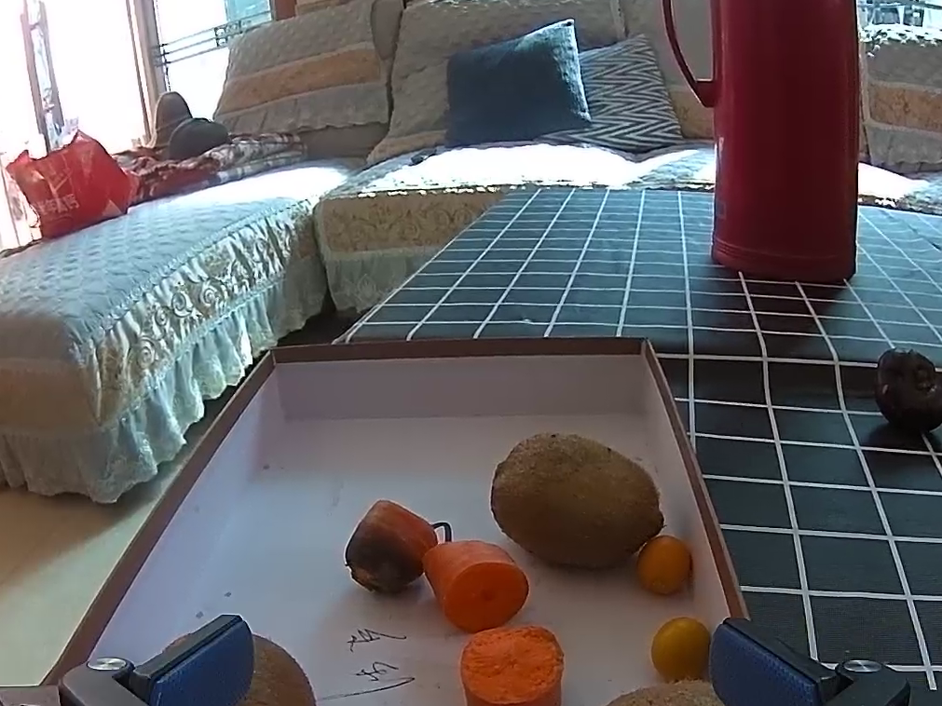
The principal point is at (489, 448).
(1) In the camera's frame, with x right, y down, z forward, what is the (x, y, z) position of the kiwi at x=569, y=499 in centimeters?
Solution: [3.1, 1.5, 25.5]
